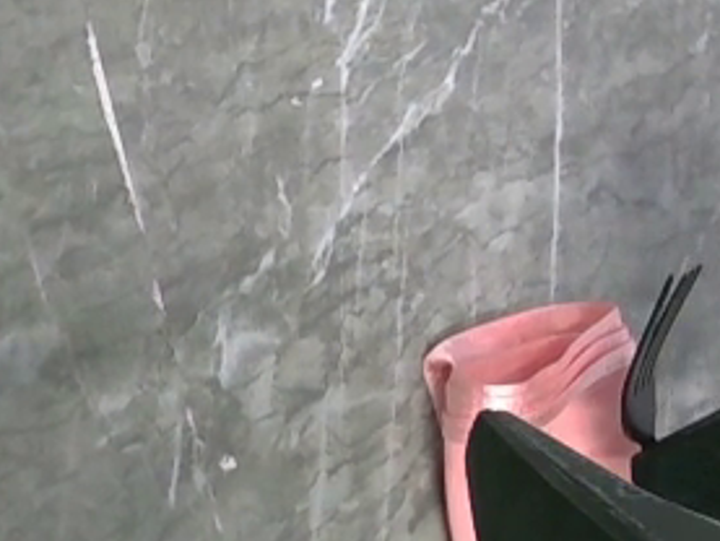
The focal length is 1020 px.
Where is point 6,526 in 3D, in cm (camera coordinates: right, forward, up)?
(-9.6, 26.5, -7.0)

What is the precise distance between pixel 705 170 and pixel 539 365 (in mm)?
166

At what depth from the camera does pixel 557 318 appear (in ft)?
1.279

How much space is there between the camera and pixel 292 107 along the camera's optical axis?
1.115 ft

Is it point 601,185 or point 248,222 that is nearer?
point 248,222

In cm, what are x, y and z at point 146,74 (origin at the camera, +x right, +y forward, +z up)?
(-6.5, 30.7, 6.0)

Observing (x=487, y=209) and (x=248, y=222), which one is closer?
(x=248, y=222)

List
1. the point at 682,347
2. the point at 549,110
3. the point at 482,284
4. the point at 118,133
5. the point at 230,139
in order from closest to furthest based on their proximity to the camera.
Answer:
the point at 118,133 → the point at 230,139 → the point at 482,284 → the point at 549,110 → the point at 682,347

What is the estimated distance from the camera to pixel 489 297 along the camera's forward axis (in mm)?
388

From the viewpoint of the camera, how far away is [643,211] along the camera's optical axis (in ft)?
1.473

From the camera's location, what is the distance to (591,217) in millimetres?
427

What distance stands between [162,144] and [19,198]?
0.050 meters

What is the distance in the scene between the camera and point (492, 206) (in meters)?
0.393

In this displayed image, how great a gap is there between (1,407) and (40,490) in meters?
0.026

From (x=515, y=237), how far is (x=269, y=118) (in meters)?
0.116

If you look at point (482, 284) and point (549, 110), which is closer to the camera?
point (482, 284)

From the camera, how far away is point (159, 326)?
0.987 ft

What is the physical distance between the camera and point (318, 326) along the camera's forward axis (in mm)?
338

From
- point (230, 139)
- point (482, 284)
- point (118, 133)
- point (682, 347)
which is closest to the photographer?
point (118, 133)

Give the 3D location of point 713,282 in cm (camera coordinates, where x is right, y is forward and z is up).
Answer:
(15.4, 47.5, -0.6)

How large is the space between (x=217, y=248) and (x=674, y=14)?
0.265m

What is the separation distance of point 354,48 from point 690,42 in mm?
193

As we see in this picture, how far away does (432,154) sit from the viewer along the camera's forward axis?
377 millimetres
